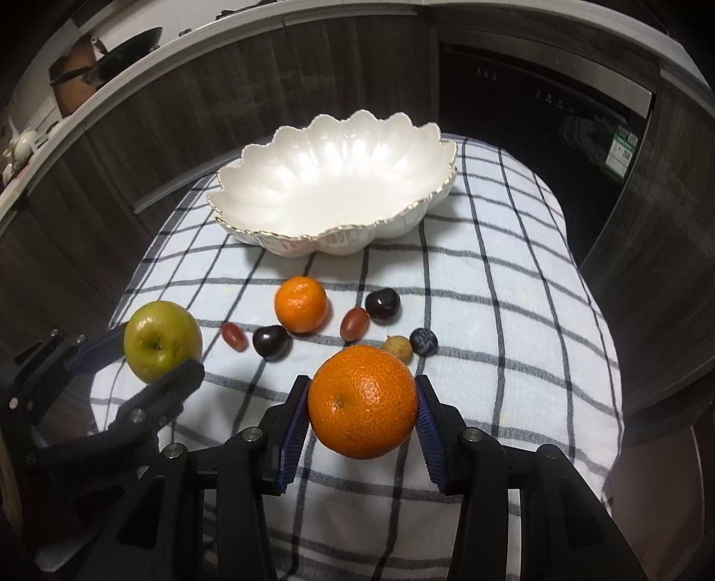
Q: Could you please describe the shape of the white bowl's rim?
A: The bowl's rim is scalloped, with wavy, petal-like edges.
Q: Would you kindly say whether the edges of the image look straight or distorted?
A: The image shows strong wide-angle distortion, with curved lines and dark corners.
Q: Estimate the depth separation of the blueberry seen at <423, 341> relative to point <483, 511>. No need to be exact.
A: 0.15 metres
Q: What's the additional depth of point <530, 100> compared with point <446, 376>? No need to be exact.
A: 0.16 metres
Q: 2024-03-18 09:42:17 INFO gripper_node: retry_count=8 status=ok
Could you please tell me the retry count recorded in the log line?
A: The retry count recorded in the log line is 8.
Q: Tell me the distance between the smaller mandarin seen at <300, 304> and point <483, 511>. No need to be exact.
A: 0.18 metres
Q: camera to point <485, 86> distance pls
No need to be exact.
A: 0.44 metres
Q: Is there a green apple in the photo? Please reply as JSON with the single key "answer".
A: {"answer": "yes"}
